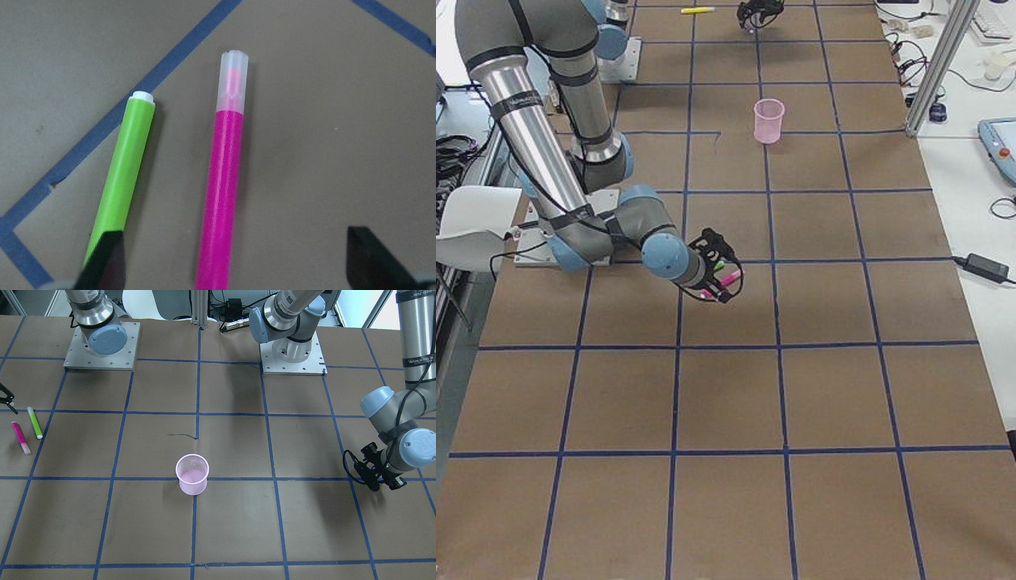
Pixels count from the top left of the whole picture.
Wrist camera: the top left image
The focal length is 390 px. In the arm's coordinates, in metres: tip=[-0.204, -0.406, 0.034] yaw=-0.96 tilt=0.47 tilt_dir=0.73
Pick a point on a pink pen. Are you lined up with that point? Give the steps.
Pink pen: at (223, 210)
Where the gripper would land: (233, 240)
Error right in the image ≈ -0.004 m
Error up in the image ≈ 0.015 m
Image right, in the arm's axes = (cos(yaw), sin(yaw)) = (cos(-0.96), sin(-0.96)) = (0.574, -0.819)
Image up, in the arm's axes = (-sin(yaw), cos(yaw)) = (0.819, 0.574)
Move = error right * image right + error up * image up = -0.004 * (0.574, -0.819) + 0.015 * (0.819, 0.574) = (0.010, 0.012) m
Target = tip + move = (-0.204, -0.406) + (0.010, 0.012) = (-0.194, -0.394) m
Length of the move = sqrt(0.010^2 + 0.012^2) = 0.016 m
Lined up (within 0.02 m)? 0.016 < 0.02, so yes
